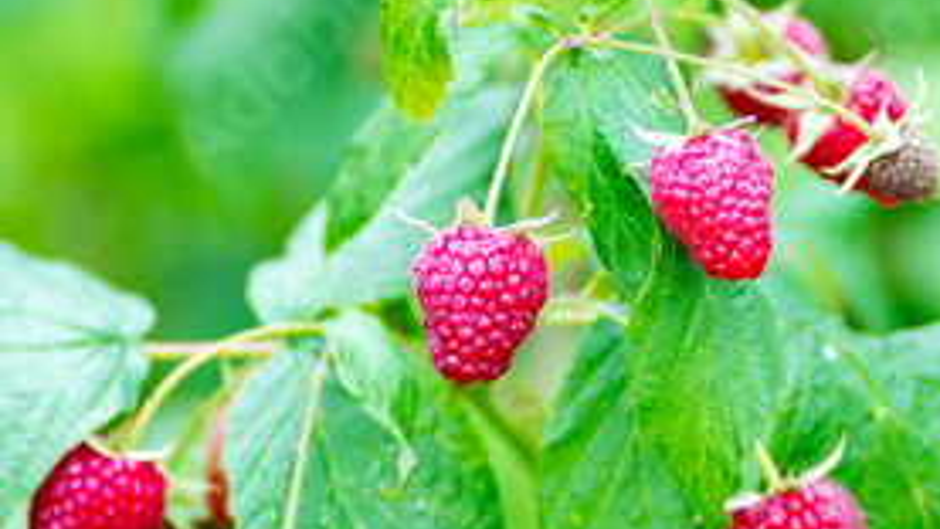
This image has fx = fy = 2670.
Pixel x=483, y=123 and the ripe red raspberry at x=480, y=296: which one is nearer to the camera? The ripe red raspberry at x=480, y=296.
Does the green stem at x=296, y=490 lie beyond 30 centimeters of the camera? Yes.
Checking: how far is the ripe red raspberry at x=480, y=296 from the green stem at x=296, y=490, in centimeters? Roughly 4.4 centimeters.
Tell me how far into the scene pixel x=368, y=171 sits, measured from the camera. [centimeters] Roughly 37.3 centimeters.
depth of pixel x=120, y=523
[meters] Roughly 0.368 meters.
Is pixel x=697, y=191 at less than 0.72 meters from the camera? Yes.
